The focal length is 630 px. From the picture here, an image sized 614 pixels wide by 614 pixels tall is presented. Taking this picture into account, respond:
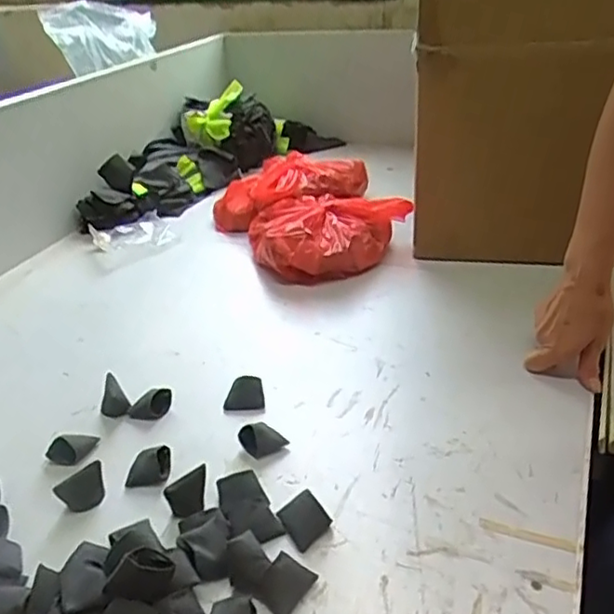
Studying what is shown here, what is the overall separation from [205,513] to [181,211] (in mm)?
724

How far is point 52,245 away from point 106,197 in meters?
0.122

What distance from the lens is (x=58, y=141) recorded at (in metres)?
1.072

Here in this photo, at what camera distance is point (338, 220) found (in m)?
0.923

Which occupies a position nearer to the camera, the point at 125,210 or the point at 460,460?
the point at 460,460

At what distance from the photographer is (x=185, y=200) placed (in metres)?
1.179

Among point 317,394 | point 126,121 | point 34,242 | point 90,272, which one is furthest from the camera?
point 126,121

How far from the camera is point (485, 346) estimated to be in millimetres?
742

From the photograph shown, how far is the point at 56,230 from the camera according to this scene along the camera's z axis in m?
1.098

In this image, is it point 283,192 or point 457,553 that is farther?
point 283,192

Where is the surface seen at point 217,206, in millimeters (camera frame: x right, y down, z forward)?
(-161, -180, 1130)

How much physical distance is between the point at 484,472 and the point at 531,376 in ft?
0.532

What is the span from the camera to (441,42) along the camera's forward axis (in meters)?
0.838

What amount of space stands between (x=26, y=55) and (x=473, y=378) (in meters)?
1.630

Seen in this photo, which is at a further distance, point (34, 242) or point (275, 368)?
point (34, 242)

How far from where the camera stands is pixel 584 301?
2.132 ft

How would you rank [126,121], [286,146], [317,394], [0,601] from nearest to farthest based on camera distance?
1. [0,601]
2. [317,394]
3. [126,121]
4. [286,146]

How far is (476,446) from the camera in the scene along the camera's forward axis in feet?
2.001

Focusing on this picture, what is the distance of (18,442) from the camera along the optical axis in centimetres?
66.3

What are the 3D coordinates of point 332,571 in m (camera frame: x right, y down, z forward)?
(0.020, 0.212, 0.503)

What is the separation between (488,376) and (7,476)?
0.512 meters

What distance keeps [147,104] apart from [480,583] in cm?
109.1

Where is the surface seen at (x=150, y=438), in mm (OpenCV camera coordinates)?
(-161, 136, 647)
